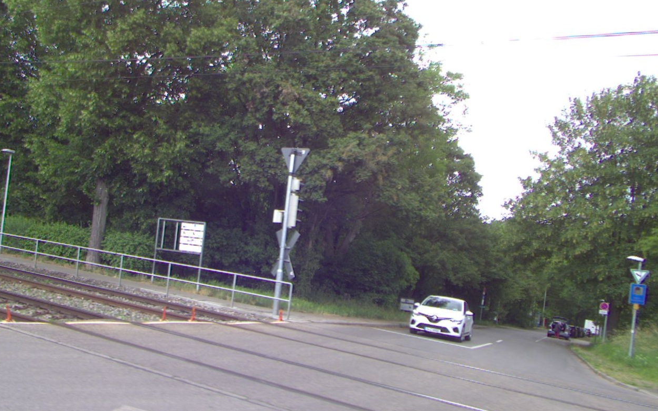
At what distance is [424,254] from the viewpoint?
42.1 m

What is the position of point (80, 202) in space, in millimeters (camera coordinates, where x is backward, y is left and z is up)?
(-20901, 10447, 155)

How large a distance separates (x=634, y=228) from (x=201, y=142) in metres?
28.2

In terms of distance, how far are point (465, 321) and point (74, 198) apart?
16.7 metres

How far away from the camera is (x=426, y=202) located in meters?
20.1

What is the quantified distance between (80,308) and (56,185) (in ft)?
38.6

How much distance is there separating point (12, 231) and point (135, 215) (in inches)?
244

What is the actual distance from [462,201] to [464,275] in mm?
5852

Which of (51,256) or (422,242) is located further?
(422,242)

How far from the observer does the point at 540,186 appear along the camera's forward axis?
1505 inches

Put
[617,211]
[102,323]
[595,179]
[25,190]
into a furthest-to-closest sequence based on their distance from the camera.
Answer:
[595,179] → [617,211] → [25,190] → [102,323]

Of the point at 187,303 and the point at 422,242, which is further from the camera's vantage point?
the point at 422,242

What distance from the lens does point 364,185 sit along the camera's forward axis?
1942 centimetres

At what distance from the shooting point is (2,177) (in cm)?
2201

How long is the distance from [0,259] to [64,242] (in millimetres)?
2326

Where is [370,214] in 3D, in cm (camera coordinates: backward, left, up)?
(-2223, -172, -40)

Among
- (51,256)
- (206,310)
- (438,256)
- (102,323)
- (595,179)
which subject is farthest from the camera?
(438,256)

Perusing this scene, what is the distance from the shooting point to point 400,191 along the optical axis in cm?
1918

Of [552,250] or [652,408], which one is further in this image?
[552,250]

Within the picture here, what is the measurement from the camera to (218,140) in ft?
58.4

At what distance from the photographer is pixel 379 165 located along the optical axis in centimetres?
1791

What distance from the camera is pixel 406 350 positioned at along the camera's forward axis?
11.0 meters

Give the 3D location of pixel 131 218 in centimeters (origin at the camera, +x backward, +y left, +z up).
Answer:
(-1908, 751, -44)
